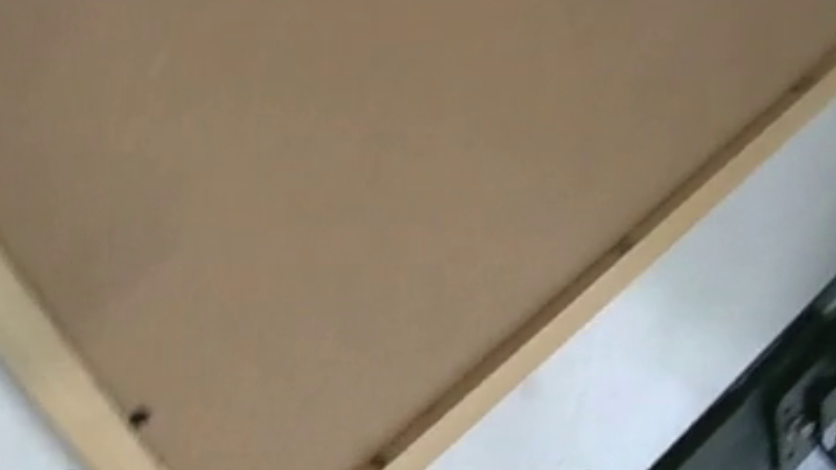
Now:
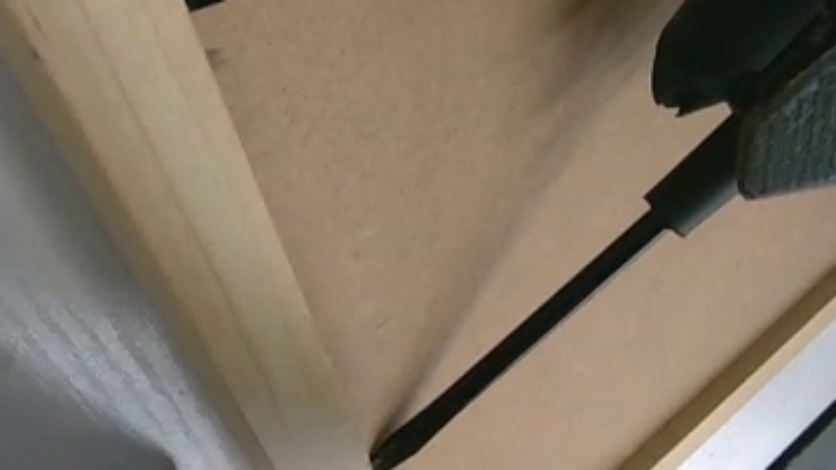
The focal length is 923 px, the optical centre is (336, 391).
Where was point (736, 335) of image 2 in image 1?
[460, 354]
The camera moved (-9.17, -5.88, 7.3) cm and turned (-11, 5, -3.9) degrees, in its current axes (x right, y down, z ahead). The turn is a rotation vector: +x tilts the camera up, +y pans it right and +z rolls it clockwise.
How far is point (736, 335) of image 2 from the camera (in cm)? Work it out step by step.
Same point in image 1: (460, 354)
Lens distortion: small
With the camera's turn undone = (460, 354) rotated by (11, -5, 3.9) degrees = (389, 180)
Shift in x = 389 - 736 = -347 px
Pixels from centre = 389 - 336 = 53 px
Depth = (focal length * move right - pixels from centre * move ahead) / shift = (923 * (-9.17) - 53 * 7.3) / (-347) = (-8463.91 - 386.9) / (-347) = -8850.81 / (-347) = 25.5 cm
